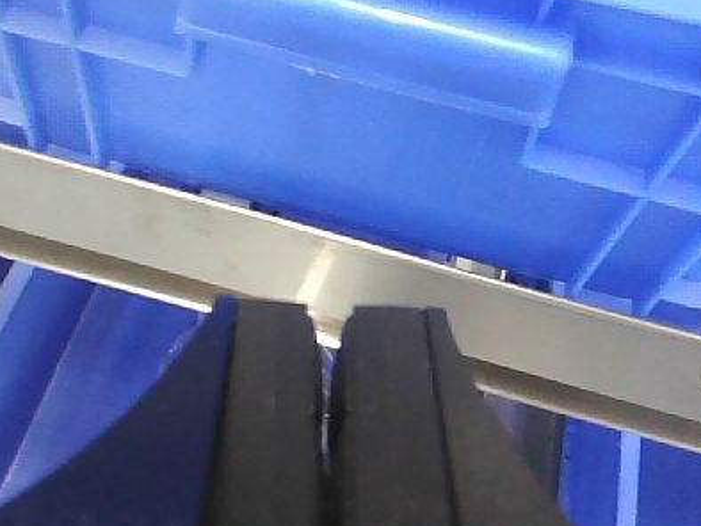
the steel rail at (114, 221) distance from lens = 0.374 m
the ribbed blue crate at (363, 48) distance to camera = 0.242 m
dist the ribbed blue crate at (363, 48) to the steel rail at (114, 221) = 0.174 m
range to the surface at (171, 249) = 0.382 m
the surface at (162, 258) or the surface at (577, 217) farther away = the surface at (162, 258)
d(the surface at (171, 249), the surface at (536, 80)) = 0.198 m
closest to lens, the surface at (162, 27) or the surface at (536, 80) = the surface at (536, 80)
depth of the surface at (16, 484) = 0.794 m
